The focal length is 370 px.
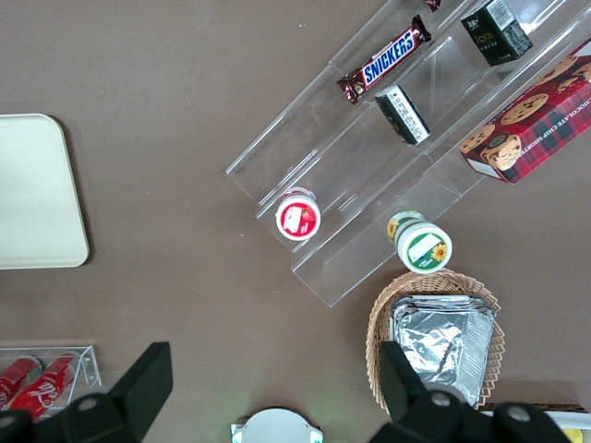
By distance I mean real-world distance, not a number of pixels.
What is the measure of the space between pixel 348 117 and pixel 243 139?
164 millimetres

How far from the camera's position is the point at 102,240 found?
61.2 cm

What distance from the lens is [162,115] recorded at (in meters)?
0.55

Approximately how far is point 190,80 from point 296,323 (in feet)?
1.42

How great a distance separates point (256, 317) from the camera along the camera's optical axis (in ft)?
2.12

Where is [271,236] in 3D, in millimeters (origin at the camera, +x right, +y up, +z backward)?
(-50, -30, -608)

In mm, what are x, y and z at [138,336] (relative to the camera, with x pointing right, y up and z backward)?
(-294, -213, -667)

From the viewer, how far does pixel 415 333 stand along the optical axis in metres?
0.59

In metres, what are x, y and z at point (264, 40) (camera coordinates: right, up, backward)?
(-0.052, 0.255, -0.524)

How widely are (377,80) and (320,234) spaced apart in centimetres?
23.4

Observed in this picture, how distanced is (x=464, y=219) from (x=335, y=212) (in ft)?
0.69

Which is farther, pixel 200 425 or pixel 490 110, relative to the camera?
pixel 200 425

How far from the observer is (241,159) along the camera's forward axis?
1.859 ft

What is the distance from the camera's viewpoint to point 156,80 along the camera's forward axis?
1.770 ft

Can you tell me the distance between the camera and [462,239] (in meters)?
0.60

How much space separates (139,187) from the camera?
0.59 m

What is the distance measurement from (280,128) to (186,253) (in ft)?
0.85

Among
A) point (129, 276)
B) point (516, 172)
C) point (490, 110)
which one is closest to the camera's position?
point (516, 172)

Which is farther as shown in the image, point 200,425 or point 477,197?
point 200,425

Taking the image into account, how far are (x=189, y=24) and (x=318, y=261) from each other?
388mm

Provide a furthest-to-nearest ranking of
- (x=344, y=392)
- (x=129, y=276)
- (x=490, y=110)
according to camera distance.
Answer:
(x=344, y=392) > (x=129, y=276) > (x=490, y=110)

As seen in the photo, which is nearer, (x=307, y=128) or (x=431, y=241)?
(x=431, y=241)

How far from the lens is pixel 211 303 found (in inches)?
25.25
